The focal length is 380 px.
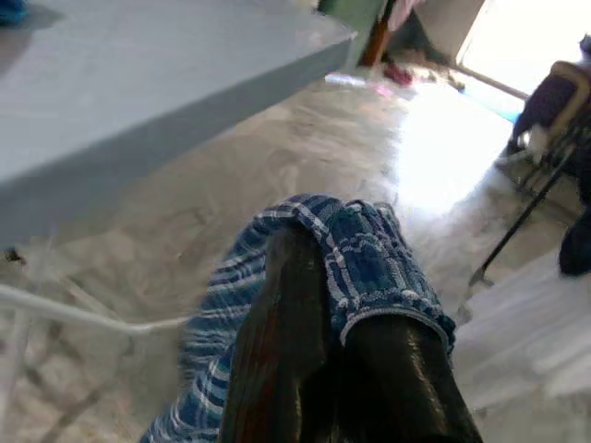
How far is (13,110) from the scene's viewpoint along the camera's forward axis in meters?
0.222

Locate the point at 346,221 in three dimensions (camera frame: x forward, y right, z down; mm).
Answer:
(82, 10, 0)

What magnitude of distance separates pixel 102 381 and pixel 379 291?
36.75 inches

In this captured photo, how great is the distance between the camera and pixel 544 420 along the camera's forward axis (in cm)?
98.1

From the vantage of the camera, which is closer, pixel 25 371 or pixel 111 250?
pixel 25 371

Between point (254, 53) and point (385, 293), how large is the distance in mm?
373

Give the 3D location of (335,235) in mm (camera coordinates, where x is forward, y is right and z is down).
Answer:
(79, 8, 3)

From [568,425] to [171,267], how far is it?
3.715 feet

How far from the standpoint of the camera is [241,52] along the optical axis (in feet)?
1.241

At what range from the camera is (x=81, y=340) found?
33.86 inches

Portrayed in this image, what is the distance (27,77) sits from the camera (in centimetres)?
25.1

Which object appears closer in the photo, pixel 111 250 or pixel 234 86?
pixel 234 86

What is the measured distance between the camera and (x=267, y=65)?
0.370 meters

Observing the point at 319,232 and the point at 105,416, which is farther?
the point at 105,416

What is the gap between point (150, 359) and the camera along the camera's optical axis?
865 millimetres

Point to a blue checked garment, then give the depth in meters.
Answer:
(369, 259), 0.070 meters

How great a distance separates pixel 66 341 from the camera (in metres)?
0.852

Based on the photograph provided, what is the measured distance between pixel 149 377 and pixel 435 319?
3.018 feet
